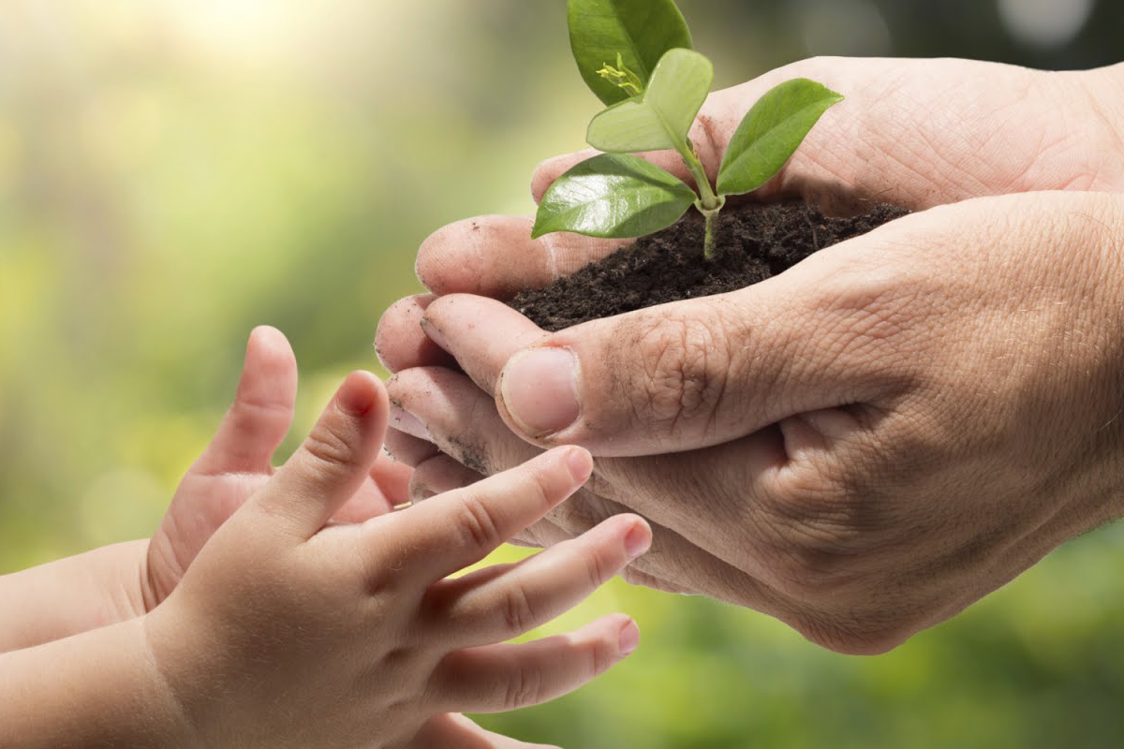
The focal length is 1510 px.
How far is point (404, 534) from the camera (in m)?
0.293
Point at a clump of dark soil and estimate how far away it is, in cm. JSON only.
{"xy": [689, 267], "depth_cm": 31.1}
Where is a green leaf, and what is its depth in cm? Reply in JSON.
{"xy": [613, 199], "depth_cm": 29.6}
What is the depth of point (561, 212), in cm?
29.1
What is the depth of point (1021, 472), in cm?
28.4
